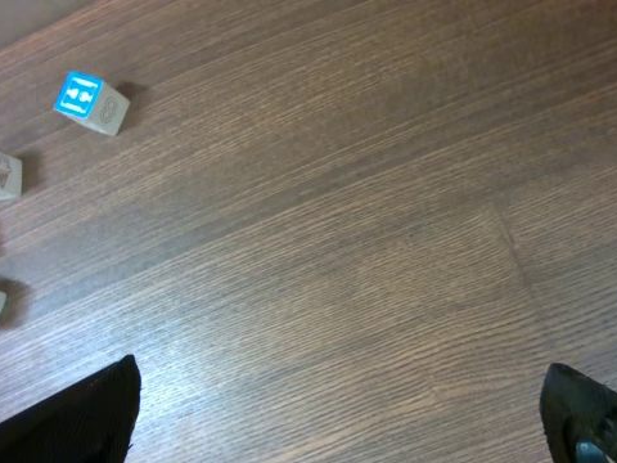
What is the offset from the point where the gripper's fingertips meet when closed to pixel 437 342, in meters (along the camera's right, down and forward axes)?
(0.070, 0.032, 0.150)

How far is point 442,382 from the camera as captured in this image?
240 mm

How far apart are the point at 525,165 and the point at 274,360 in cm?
20.1

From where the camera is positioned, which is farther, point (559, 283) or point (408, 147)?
point (408, 147)

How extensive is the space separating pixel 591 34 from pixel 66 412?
336 mm

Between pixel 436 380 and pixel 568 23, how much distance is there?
0.818 feet

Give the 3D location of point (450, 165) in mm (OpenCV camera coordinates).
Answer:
(92, -43, 264)

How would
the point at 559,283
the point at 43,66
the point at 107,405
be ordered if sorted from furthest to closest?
1. the point at 43,66
2. the point at 559,283
3. the point at 107,405

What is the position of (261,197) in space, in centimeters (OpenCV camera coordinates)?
(-3.1, -2.3, 28.9)

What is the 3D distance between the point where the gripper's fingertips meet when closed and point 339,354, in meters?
0.167

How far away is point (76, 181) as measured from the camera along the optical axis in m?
0.324

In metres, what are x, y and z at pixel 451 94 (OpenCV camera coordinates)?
(0.097, -0.092, 0.273)

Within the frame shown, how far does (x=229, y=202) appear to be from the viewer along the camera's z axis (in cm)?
29.3

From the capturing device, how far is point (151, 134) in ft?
1.045

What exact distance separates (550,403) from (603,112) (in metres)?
0.239

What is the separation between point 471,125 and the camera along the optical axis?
26.6 centimetres

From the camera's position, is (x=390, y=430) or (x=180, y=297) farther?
(x=180, y=297)

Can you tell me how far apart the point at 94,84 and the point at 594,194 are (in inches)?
13.29

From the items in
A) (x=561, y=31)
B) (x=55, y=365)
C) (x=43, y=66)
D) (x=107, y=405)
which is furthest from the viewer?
(x=43, y=66)

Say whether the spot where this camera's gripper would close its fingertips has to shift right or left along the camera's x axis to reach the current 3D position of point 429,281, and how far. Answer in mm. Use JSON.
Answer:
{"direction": "right", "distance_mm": 68}

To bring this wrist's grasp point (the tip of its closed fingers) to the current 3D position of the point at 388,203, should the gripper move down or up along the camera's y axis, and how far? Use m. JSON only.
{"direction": "up", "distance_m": 0.052}

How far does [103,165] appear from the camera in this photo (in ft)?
1.057

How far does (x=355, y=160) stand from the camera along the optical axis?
27.9 cm

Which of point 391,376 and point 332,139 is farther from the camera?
point 332,139

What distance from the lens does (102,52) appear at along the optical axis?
13.55 inches

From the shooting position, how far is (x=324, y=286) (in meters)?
0.267

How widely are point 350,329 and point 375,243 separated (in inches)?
2.22
